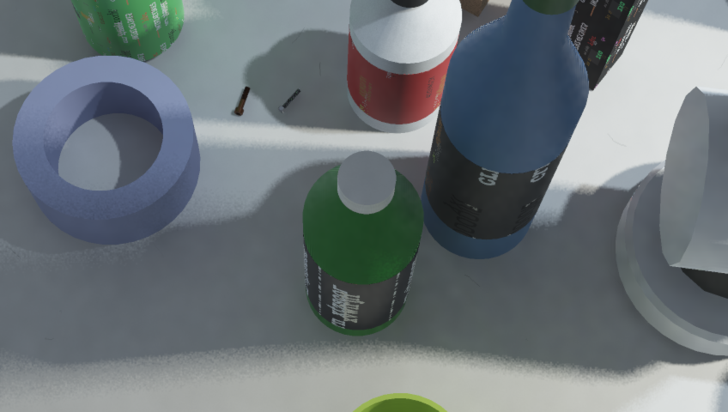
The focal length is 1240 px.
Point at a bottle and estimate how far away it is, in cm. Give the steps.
Pixel: (360, 244)
Endpoints: (304, 243), (419, 243)
Size in the image = 419 - 304 = 115 px
Actual size: about 6.3 cm
Depth = focal length * actual size / size in the image = 1240 * 6.3 / 115 = 67.9 cm
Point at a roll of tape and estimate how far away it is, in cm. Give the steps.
Pixel: (87, 101)
Endpoints: (66, 64), (151, 234)
Size in the image = sqrt((151 - 66)^2 + (234 - 64)^2) = 190 px
Actual size: about 12.3 cm
Depth = focal length * actual size / size in the image = 1240 * 12.3 / 190 = 80.3 cm
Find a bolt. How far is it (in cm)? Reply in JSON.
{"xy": [242, 102], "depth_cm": 84.8}
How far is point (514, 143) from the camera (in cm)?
64.3
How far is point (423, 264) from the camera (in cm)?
81.6
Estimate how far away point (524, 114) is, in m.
0.628
